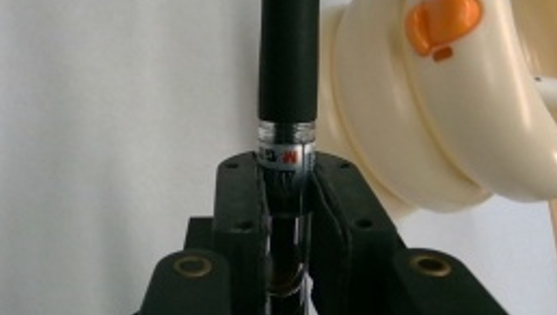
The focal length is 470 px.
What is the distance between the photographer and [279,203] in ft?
0.303

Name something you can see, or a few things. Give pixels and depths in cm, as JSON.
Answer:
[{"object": "black pen", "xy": [288, 22], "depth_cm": 8.4}]

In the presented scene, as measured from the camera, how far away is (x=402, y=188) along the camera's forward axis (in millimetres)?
180

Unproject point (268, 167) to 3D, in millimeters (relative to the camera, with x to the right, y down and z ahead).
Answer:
(-2, 2, 92)

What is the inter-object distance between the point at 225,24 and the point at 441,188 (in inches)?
4.34

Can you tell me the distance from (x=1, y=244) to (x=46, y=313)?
0.94 inches

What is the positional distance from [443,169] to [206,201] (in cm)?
8.6

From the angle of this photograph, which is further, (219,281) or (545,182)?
(545,182)

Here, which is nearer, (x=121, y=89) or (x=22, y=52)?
(x=22, y=52)

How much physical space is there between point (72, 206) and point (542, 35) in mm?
197

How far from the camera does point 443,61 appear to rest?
14.5 cm

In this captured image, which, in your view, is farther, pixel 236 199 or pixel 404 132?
pixel 404 132

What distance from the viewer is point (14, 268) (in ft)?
0.417

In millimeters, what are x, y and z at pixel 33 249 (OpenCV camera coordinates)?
(-72, 27, 132)

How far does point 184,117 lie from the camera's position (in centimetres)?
17.7

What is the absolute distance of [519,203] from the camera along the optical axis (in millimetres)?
355

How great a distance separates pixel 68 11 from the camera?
154 millimetres

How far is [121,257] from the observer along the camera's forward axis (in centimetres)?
14.9
